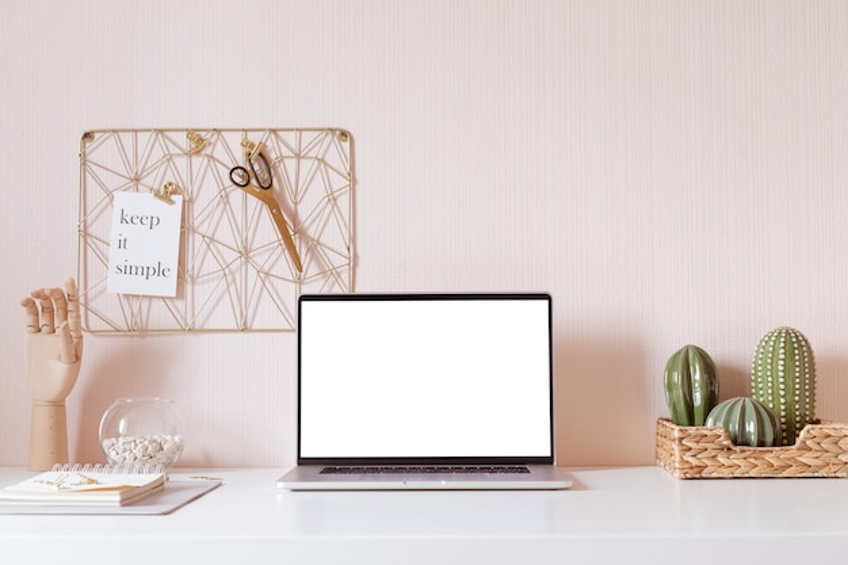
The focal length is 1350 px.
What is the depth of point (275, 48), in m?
2.00
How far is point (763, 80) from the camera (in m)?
1.99
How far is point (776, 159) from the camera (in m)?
1.98
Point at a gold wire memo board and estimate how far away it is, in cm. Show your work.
Pixel: (221, 226)
Endpoints: (80, 240), (351, 213)
Apparent size = √((351 − 80)² + (240 − 213)²) = 272 px
Actual size ≈ 40.2 cm
Distance from the camera = focal length × actual size ÷ apparent size = 1350 × 40.2 ÷ 272 = 199.5 cm
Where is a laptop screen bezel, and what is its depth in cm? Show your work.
Pixel: (430, 458)
Endpoints: (297, 393), (552, 371)
Apparent size = √((552 − 297)² + (393 − 371)²) = 256 px
Actual size ≈ 35.2 cm
Distance from the camera = focal length × actual size ÷ apparent size = 1350 × 35.2 ÷ 256 = 185.6 cm
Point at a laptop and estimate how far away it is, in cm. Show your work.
Pixel: (426, 393)
Endpoints: (298, 393), (550, 393)
Apparent size = 550 − 298 = 252 px
Actual size ≈ 34.7 cm
Distance from the camera = focal length × actual size ÷ apparent size = 1350 × 34.7 ÷ 252 = 185.9 cm
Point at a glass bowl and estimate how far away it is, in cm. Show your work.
Pixel: (141, 432)
Endpoints: (99, 432), (180, 432)
Apparent size = 180 − 99 = 81 px
Actual size ≈ 11.3 cm
Distance from the camera = focal length × actual size ÷ apparent size = 1350 × 11.3 ÷ 81 = 188.3 cm
